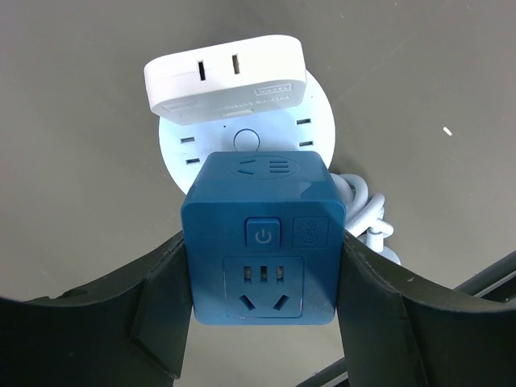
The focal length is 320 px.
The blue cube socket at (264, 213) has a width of 5.7 cm.
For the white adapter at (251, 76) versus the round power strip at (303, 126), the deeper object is the round power strip.
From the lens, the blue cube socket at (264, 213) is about 11.0 cm away.
